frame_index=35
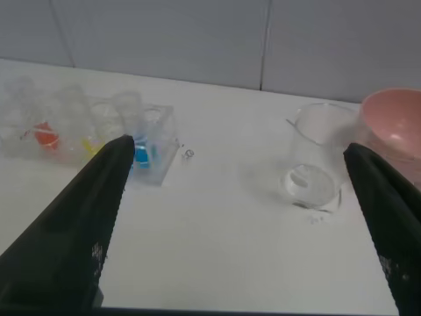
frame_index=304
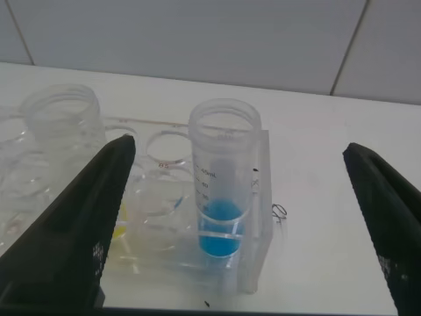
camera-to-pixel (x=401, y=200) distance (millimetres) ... 86
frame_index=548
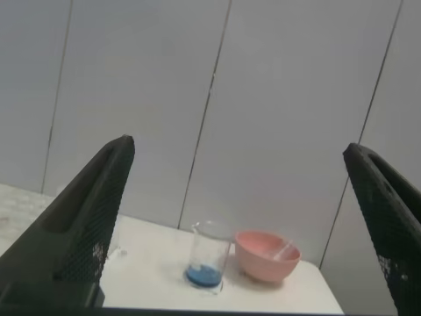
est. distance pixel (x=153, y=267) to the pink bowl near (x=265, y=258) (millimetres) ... 225
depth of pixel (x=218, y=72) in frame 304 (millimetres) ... 362
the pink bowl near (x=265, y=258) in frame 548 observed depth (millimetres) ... 557
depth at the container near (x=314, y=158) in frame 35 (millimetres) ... 304
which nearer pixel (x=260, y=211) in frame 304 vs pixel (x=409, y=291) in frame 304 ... pixel (x=409, y=291) in frame 304
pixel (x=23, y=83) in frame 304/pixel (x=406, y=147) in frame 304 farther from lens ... pixel (x=23, y=83) in frame 304
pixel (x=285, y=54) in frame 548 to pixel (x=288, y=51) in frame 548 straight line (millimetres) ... 9
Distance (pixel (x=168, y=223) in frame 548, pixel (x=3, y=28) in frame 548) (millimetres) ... 678
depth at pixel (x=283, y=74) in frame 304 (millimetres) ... 355
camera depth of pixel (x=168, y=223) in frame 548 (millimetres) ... 786
